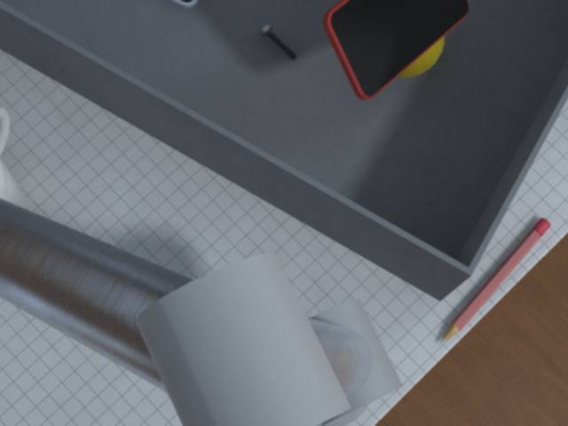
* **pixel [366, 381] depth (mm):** 711
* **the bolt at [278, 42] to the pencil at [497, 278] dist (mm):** 270
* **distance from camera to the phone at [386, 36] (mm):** 850
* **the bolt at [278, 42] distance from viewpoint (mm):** 945
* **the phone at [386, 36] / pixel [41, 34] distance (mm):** 261
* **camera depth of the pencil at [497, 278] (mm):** 908
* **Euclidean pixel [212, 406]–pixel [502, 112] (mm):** 613
